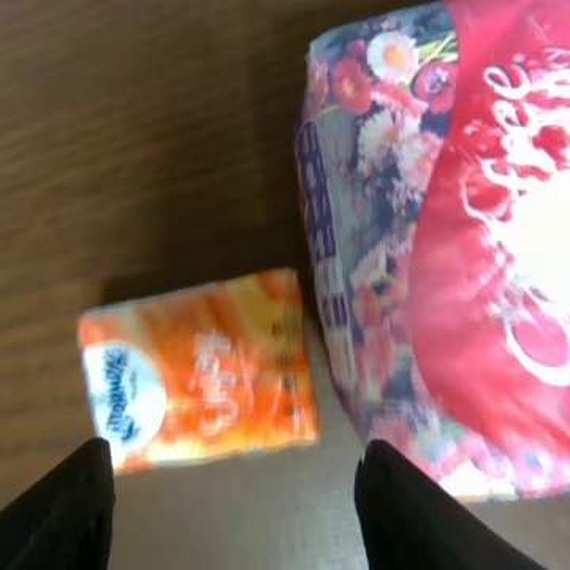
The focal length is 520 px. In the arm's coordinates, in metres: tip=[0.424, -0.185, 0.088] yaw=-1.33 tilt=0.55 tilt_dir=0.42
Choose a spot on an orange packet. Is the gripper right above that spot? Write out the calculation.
Orange packet: pixel (201, 396)
Spot straight below the gripper: (249, 412)
Gap right in the picture ~ -0.015 m
Gap up in the picture ~ 0.005 m
Picture right, in the arm's axes = (cos(yaw), sin(yaw)) = (cos(-1.33), sin(-1.33)) = (0.238, -0.971)
Picture up, in the arm's axes = (-sin(yaw), cos(yaw)) = (0.971, 0.238)
Move = gap right * picture right + gap up * picture up = -0.015 * (0.238, -0.971) + 0.005 * (0.971, 0.238) = (0.001, 0.016) m
New position = tip + move = (0.424, -0.185) + (0.001, 0.016) = (0.425, -0.169) m
Distance to move = sqrt(0.001**2 + 0.016**2) = 0.016 m
Lined up (within 0.02 m)? 0.016 < 0.02, so yes
